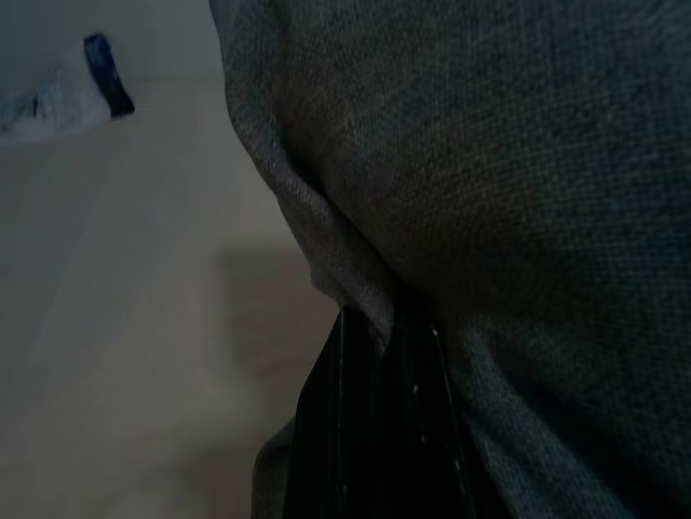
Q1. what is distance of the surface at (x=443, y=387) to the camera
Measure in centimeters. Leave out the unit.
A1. 7.0

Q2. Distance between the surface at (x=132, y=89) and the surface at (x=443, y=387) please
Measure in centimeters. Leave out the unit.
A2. 92.1

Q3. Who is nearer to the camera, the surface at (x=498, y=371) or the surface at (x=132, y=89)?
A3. surface at (x=498, y=371)

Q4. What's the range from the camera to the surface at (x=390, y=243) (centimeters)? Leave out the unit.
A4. 7.6

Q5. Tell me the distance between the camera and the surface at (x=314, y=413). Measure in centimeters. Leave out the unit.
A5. 6.9

